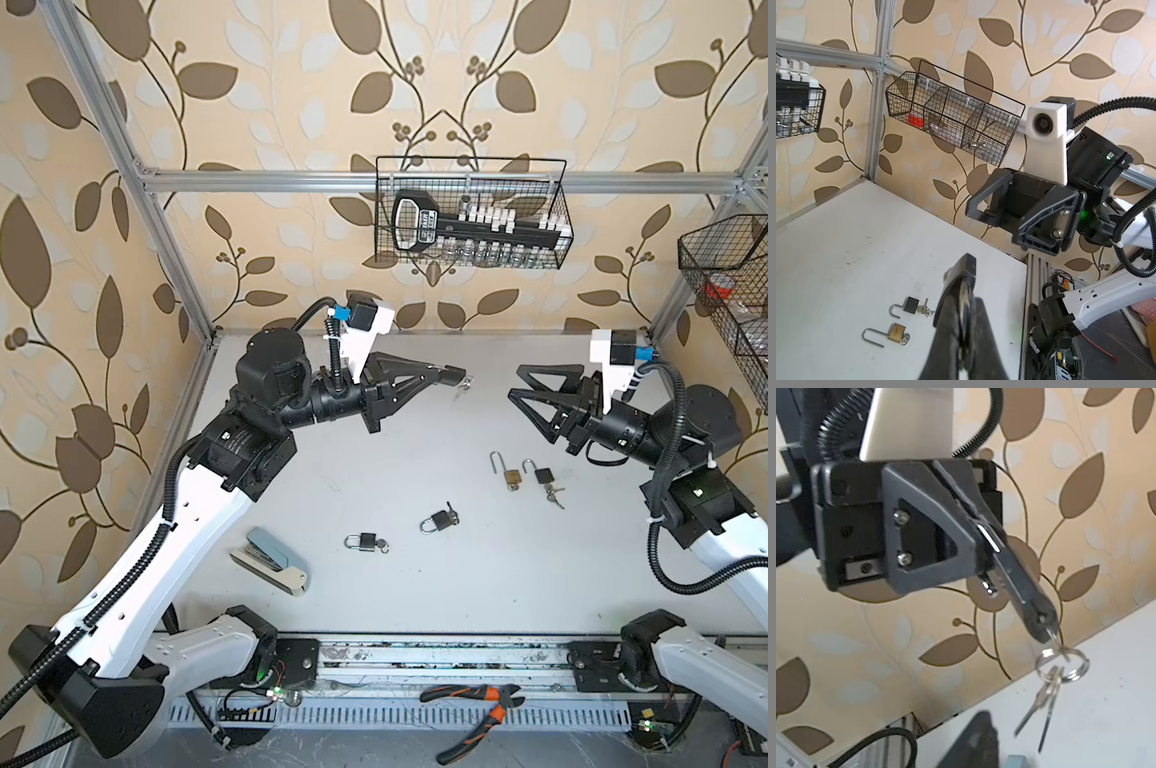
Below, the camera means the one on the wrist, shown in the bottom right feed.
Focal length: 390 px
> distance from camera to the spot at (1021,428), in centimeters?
74.4 cm.
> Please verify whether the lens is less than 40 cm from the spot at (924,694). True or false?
false
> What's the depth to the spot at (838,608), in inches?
Roughly 32.1 in from the viewpoint.
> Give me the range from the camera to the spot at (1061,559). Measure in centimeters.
I'd estimate 84.0 cm.
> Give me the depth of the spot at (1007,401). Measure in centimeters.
It's about 72.6 cm away.
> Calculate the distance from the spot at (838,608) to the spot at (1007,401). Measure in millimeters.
Roughly 462 mm in a straight line.
